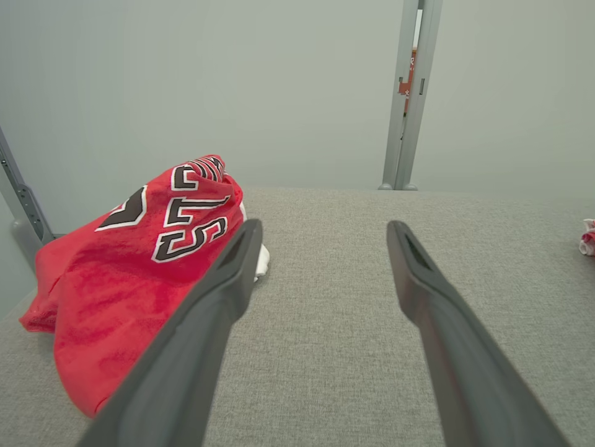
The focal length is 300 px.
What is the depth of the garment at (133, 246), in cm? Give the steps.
Physical span ≈ 17.7 cm
Edges: (54, 350), (204, 156)
Span in pixels = √((204 − 54)² + (350 − 156)²) = 245 px
Depth = focal length × physical span / span in pixels = 300 × 17.7 / 245 = 21.7 cm
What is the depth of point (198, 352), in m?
0.064
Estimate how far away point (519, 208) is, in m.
0.415
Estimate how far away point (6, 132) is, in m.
0.738
